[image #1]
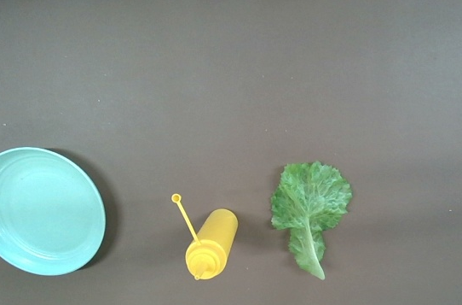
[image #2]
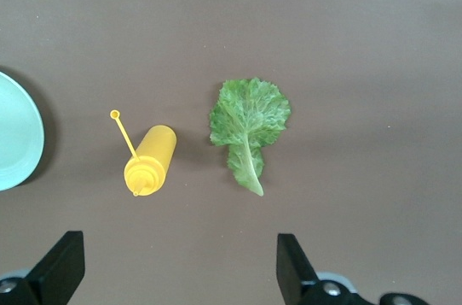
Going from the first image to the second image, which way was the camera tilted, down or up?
down
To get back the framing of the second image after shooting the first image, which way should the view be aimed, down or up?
down
